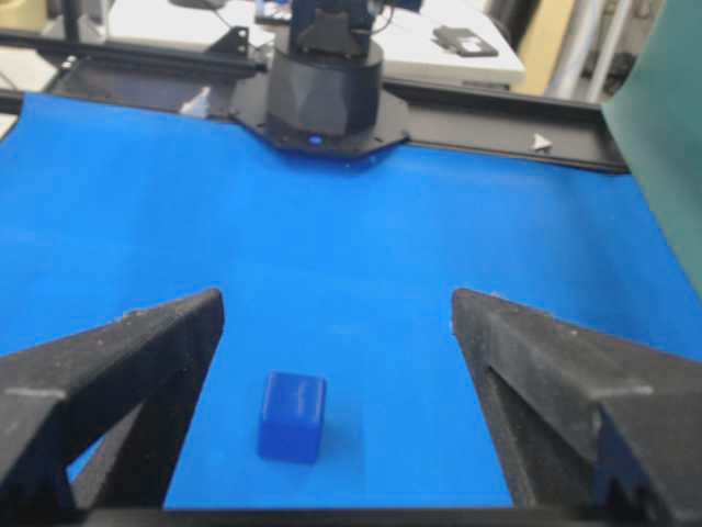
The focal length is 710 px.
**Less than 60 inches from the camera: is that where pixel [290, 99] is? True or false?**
True

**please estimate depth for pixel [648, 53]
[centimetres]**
It's roughly 83.2 centimetres from the lens.

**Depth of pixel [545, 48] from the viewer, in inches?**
Approximately 86.5 inches.

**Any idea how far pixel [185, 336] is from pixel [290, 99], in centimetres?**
approx 63.3 centimetres

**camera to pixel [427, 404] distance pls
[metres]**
Somewhere near 0.506 metres.

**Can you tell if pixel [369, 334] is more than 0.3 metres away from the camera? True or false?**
True

